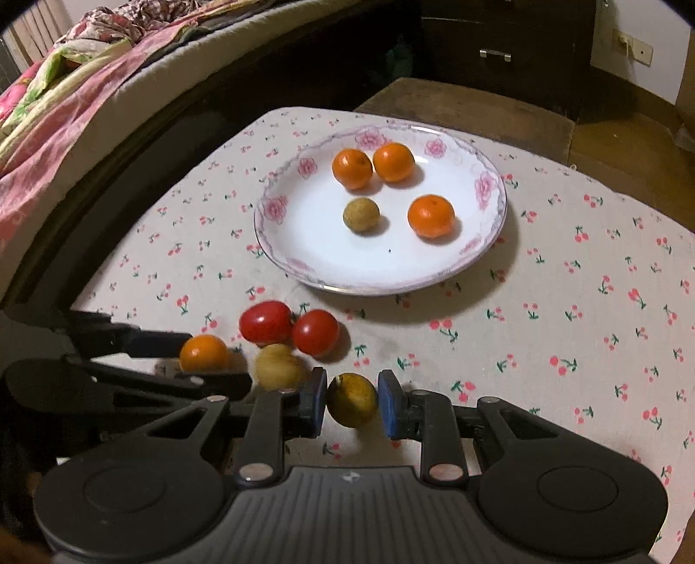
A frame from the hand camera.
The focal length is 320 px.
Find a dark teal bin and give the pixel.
can't see any dark teal bin

At which pixel can you see a dull yellow-green round fruit, and how far away, in millimetres?
(x=352, y=398), 134 mm

Need depth of the surface at (x=383, y=318) from the camera. In millimetres, please. A rough figure will do.
209 mm

Could you estimate how far the surface at (x=159, y=173) is from the camera, in millimetres? A rough figure will do.
352 mm

